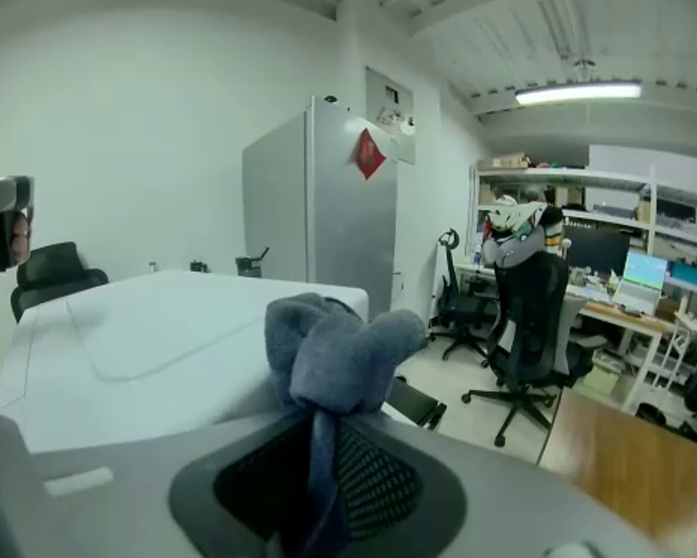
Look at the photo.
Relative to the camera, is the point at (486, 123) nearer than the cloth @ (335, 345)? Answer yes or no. no
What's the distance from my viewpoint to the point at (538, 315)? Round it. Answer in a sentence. The point at (538, 315) appears at a camera distance of 91 cm.
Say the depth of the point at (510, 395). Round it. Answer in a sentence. Along the camera's viewing axis, the point at (510, 395) is 119 cm out.
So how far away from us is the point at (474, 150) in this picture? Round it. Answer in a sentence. The camera is separated from the point at (474, 150) by 253 cm.
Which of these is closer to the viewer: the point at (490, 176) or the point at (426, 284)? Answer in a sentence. Of the point at (426, 284) and the point at (490, 176), the one nearer the lens is the point at (426, 284).
